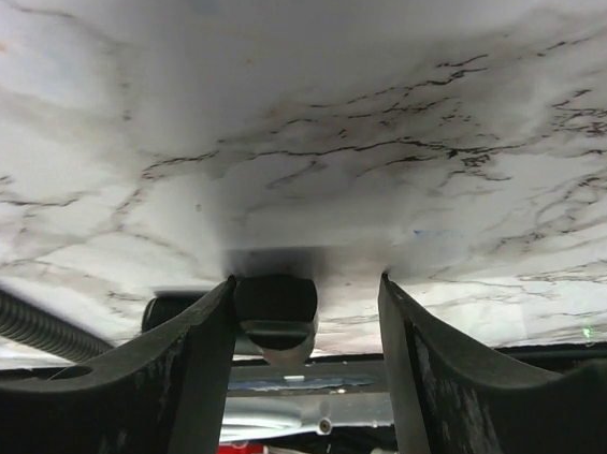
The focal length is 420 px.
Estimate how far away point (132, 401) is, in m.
0.065
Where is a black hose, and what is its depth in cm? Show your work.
Location: (5, 316)
Opposite edges: (30, 345), (46, 312)
Span in pixels = √((46 − 30)² + (345 − 312)²) = 37 px
Physical span ≈ 1.5 cm
Distance = focal length × physical span ÷ span in pixels = 420 × 1.5 ÷ 37 = 17.0 cm
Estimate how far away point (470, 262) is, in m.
0.138
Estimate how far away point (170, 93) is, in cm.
7.2
